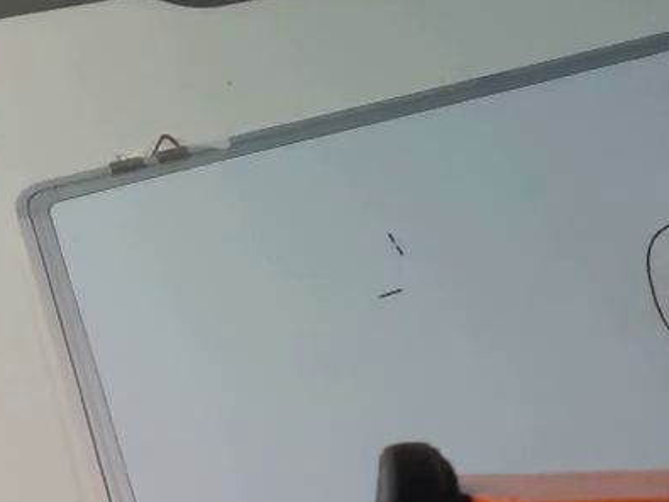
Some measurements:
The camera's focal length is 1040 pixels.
Query: Need the closer of the spot at pixel (141,328) and the spot at pixel (209,17) to the camera.
Result: The spot at pixel (141,328).
Query: Given 100 cm, is the spot at pixel (310,19) nearer the camera than that?
Result: Yes.
Query: is the spot at pixel (664,73) closer than 40 cm to the camera
Result: No.
Query: 90 cm — is the spot at pixel (131,312) closer than that to the camera?
Result: Yes.
Query: Tell me the distance from the camera to the spot at pixel (231,206).
Result: About 56.7 cm.
